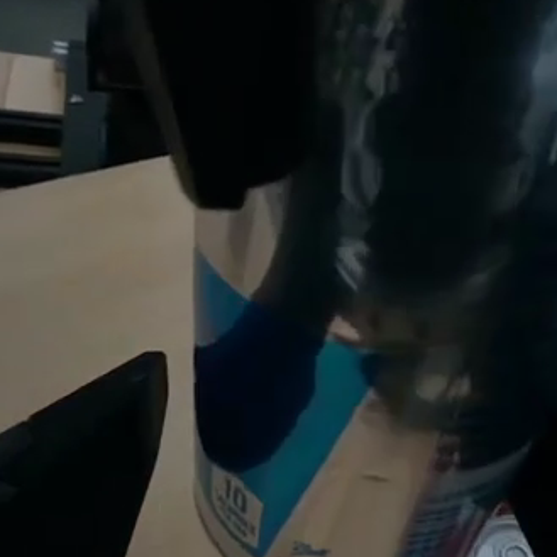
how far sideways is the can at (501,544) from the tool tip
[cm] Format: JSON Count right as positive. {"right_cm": 8.1}
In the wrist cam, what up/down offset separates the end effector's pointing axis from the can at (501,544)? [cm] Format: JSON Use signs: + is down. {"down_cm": 11.7}
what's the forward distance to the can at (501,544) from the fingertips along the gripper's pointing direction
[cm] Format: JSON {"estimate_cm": 7.4}
